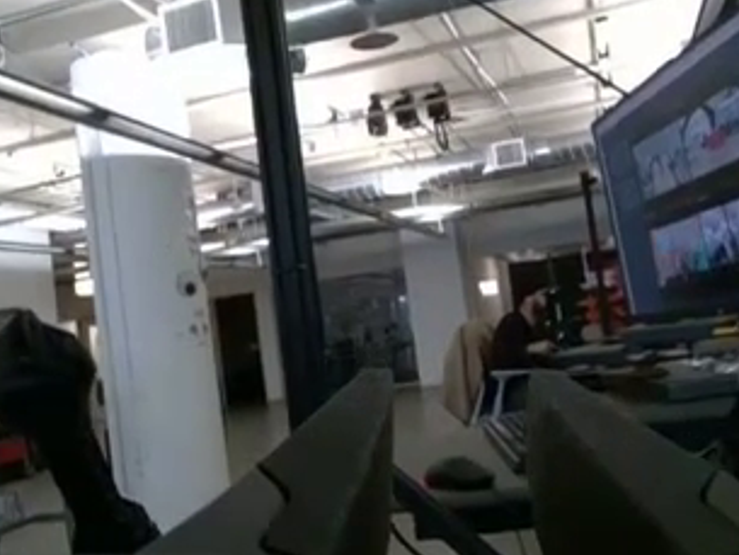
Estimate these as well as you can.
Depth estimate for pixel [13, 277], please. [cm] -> Roughly 611.1cm from the viewpoint.
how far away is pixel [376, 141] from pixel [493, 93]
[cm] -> Best guess: 92.1cm.
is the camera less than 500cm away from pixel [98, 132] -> Yes.
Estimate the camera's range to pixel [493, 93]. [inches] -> Around 224.7in.
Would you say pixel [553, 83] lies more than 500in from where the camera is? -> No.
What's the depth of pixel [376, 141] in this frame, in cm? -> About 575.0cm.
